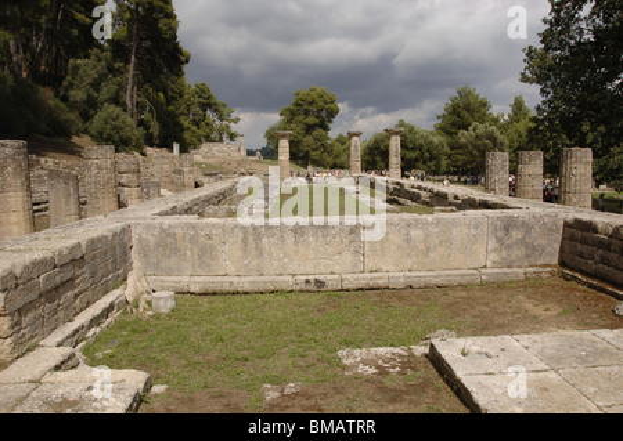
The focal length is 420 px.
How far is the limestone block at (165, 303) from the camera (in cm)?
569.1
